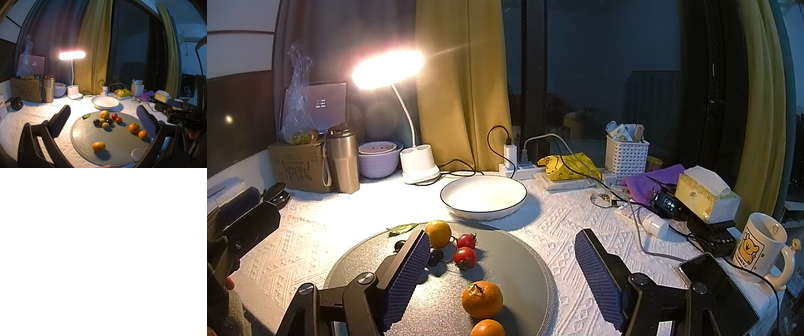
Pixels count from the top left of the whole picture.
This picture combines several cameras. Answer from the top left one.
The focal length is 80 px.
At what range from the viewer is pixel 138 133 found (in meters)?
0.243

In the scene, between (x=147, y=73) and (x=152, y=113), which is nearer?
(x=152, y=113)

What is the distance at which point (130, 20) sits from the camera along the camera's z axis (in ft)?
2.504

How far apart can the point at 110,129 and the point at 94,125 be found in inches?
2.74

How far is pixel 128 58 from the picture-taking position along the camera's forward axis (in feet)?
2.706

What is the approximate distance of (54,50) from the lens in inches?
19.31

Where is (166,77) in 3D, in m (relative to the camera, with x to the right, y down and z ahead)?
(0.911, -0.087, 0.855)

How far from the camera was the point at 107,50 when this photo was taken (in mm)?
565

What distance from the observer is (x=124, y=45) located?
0.763m

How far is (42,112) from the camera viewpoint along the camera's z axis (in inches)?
10.83

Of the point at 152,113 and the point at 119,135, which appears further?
the point at 152,113

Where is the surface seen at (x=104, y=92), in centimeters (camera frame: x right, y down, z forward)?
(1.8, 7.9, 65.7)

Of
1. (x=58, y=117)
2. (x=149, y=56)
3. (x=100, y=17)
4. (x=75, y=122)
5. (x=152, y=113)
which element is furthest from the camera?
(x=149, y=56)

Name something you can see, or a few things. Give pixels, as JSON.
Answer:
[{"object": "clear plastic bag", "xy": [26, 76]}]

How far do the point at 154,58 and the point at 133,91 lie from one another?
78.1cm

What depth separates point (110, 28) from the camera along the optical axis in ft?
1.652

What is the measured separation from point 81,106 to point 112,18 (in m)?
0.877

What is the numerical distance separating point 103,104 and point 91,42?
17.28 inches
